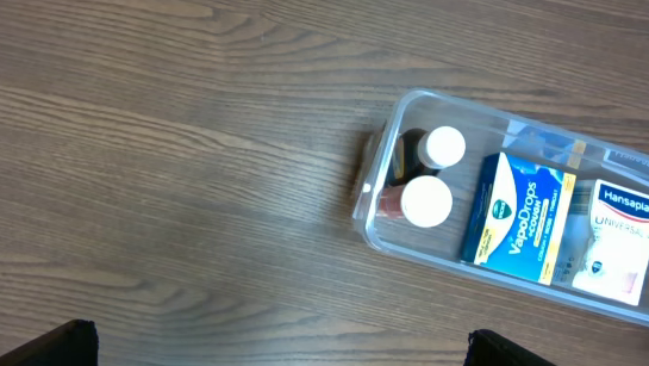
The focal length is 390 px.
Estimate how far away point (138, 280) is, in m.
0.386
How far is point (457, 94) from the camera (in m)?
0.407
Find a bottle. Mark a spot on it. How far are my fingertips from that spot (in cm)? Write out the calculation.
Where the fingertips would meet: at (276, 343), depth ~ 9.5 cm
Bottle: at (417, 200), depth ~ 26.1 cm
Forward = object depth - fingertip depth = 26.1 - 9.5 = 16.6 cm
Right of the fingertips ~ 9.3 cm
Down from the fingertips ~ -3.7 cm
Total distance = sqrt(forward**2 + right**2 + down**2) = sqrt(16.6**2 + 9.3**2 + (-3.7)**2) = 19.4 cm
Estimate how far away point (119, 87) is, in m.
0.387
